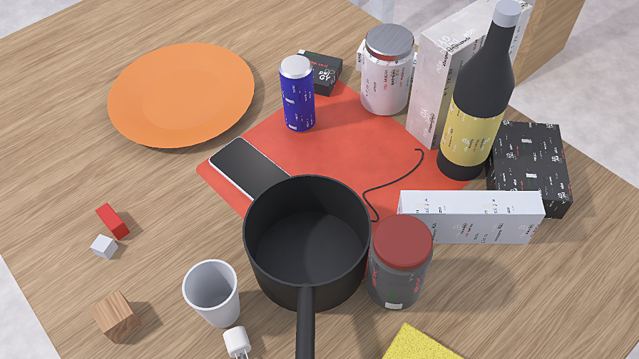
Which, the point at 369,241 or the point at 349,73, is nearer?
the point at 369,241

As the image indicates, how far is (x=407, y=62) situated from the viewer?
32.45 inches

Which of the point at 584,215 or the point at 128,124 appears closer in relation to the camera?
the point at 584,215

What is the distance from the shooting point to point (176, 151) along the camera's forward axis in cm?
88.6

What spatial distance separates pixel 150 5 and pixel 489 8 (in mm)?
724

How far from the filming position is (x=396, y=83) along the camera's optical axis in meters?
0.851

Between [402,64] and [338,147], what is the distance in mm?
172

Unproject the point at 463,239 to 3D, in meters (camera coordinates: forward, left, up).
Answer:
(0.758, -0.209, -0.088)

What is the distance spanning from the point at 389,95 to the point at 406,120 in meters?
0.051

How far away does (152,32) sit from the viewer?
42.12 inches

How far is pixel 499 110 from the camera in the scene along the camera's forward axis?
2.314 feet

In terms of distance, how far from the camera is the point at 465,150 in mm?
772

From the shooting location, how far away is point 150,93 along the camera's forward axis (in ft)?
3.157

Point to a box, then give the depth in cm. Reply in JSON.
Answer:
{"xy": [530, 164], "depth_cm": 78.7}

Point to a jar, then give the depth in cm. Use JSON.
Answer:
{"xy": [386, 68], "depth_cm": 82.3}

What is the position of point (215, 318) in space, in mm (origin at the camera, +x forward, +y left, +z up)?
(661, 133, -177)

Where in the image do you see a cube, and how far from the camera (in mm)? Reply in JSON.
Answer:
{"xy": [104, 246], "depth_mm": 757}

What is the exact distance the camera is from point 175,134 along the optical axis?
89.6 cm

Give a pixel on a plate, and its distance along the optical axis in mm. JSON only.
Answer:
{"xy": [180, 95], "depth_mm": 957}

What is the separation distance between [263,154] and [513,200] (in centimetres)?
39.6

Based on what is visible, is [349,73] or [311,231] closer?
[311,231]
